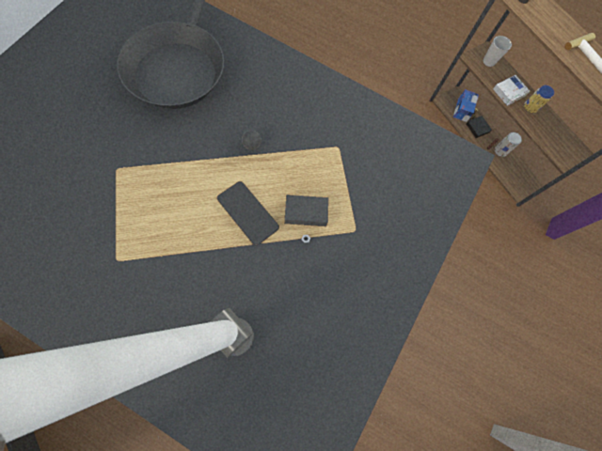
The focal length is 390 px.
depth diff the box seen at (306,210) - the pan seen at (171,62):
-5.1 inches
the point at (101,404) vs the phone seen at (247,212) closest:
the phone seen at (247,212)
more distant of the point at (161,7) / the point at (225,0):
the point at (225,0)
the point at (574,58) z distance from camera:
53.2 inches
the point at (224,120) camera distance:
35.5 inches
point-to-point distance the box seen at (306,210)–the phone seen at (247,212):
4.9 inches
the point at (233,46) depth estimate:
38.3 inches
